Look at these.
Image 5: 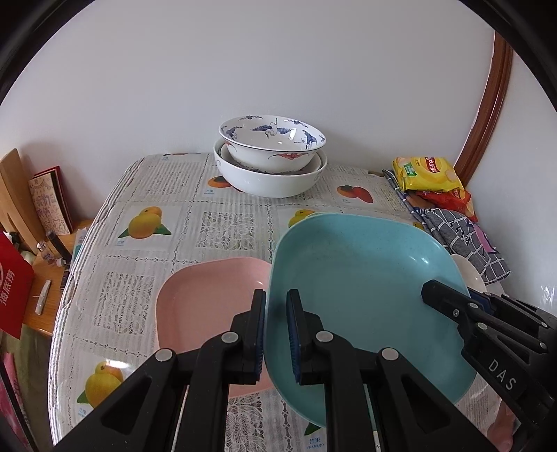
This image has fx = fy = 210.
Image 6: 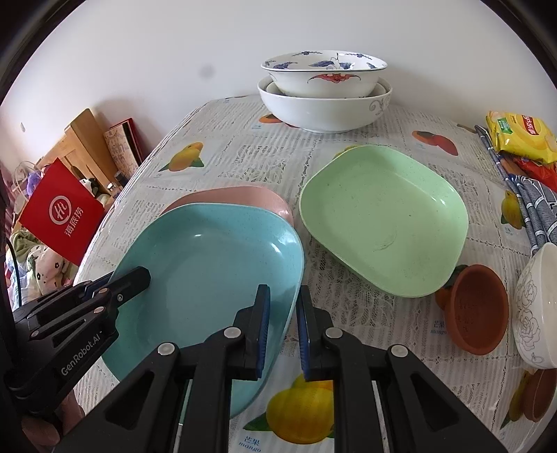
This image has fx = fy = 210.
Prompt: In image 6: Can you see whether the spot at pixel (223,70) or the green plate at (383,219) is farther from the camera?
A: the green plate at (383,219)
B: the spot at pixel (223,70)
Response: B: the spot at pixel (223,70)

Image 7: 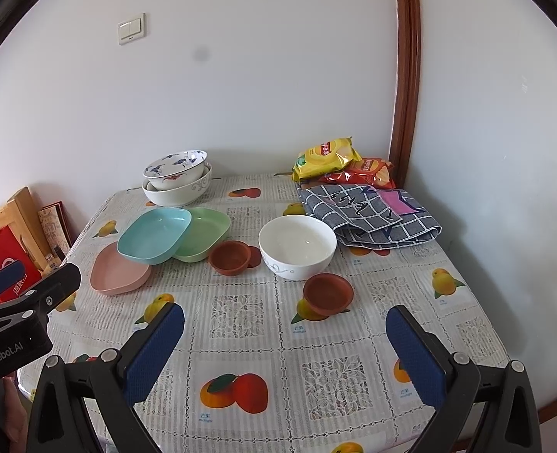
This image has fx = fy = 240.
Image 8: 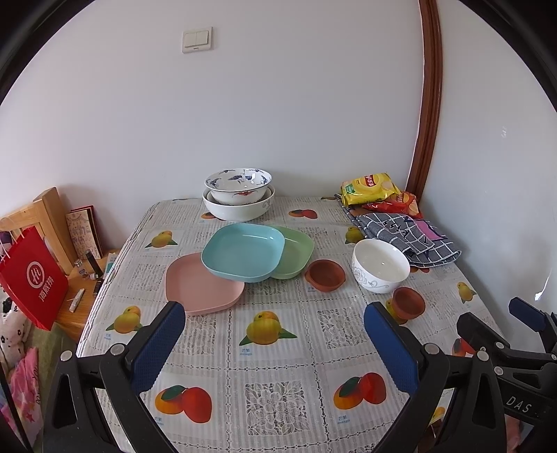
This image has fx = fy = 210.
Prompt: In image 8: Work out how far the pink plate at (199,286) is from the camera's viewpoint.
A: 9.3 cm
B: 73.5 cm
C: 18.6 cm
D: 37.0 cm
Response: D: 37.0 cm

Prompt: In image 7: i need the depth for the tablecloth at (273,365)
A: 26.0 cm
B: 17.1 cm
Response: A: 26.0 cm

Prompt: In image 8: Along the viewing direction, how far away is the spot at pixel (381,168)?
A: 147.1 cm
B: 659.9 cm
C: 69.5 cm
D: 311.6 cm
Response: C: 69.5 cm

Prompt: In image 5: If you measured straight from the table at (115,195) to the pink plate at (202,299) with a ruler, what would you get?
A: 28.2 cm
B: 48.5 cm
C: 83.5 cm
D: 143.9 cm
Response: A: 28.2 cm

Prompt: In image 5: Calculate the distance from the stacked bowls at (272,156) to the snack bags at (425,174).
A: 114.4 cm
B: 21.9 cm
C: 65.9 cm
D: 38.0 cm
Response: D: 38.0 cm

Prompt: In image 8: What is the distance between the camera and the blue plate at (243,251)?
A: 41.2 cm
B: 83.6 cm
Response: A: 41.2 cm

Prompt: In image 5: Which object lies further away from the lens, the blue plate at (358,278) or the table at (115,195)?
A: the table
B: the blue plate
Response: A: the table

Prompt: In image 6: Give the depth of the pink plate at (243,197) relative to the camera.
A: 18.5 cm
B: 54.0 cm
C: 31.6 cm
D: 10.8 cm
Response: A: 18.5 cm

